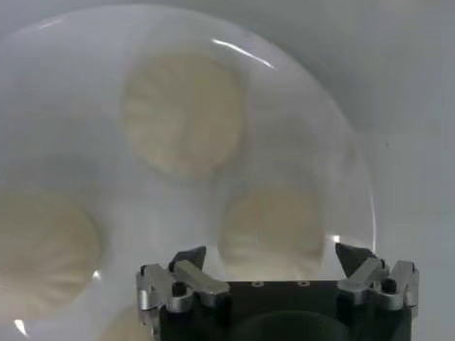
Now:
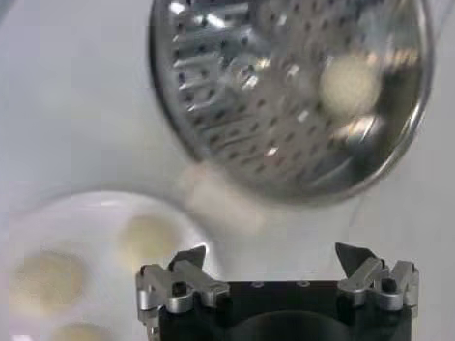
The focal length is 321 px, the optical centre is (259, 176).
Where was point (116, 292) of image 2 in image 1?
[163, 228]
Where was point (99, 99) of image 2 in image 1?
out of view
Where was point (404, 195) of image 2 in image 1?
out of view
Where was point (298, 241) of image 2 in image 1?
[454, 43]
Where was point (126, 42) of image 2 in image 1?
out of view
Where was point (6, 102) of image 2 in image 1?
out of view
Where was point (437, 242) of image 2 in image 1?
out of view
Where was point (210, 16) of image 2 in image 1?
out of view
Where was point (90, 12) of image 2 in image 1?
out of view
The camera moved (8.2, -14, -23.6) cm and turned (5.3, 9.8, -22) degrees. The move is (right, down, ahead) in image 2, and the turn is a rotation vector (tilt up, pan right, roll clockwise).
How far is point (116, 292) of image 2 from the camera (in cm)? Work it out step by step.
Same point in image 1: (163, 228)
Lens distortion: small
Without the rotation = (163, 228) rotated by (-5.3, -9.8, 22) degrees = (79, 209)
Shift in y = 209 - 292 = -83 px
Pixels from centre = 209 - 176 = 33 px
Depth = (focal length * move down - pixels from centre * move ahead) / shift = (321 * (-14) - 33 * (-23.6)) / (-83) = (-4494 - (-778.8)) / (-83) = -3715.2 / (-83) = 44.8 cm
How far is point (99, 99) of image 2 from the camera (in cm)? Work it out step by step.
Same point in image 1: out of view, so can't triangulate
Depth by eye: about 41.8 cm
